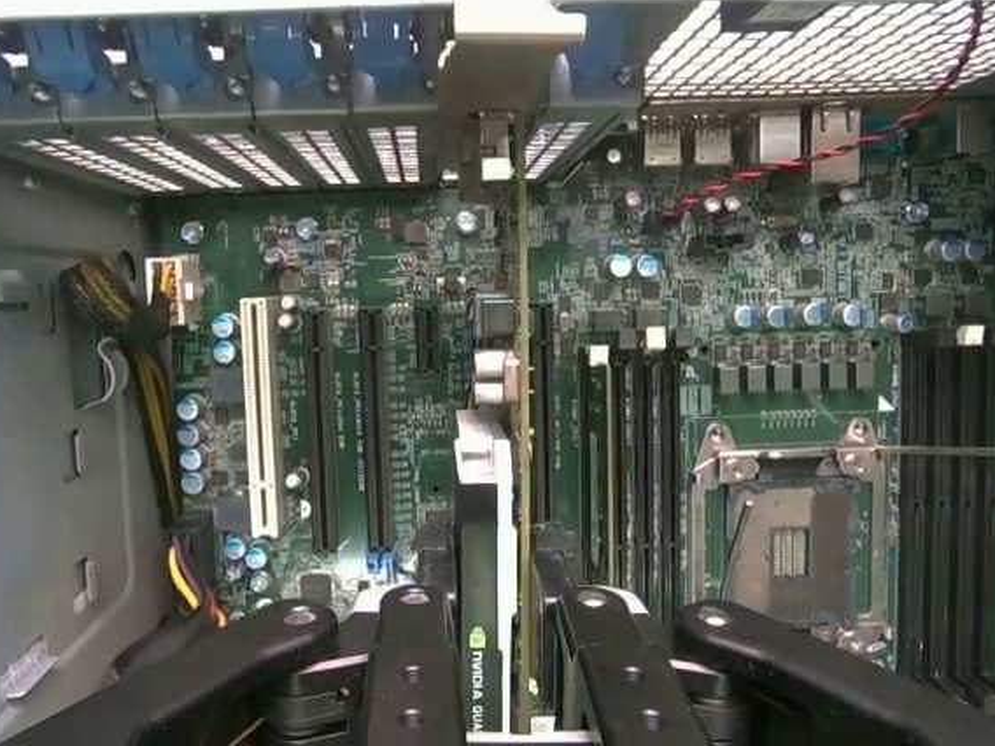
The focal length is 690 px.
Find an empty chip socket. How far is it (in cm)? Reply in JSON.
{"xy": [785, 538], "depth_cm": 26.4}
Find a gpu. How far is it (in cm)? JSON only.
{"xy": [500, 485], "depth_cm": 13.0}
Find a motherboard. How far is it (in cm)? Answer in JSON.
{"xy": [419, 256], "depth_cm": 25.4}
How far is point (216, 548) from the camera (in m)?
0.26
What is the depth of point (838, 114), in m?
0.22
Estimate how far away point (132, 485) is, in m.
0.23
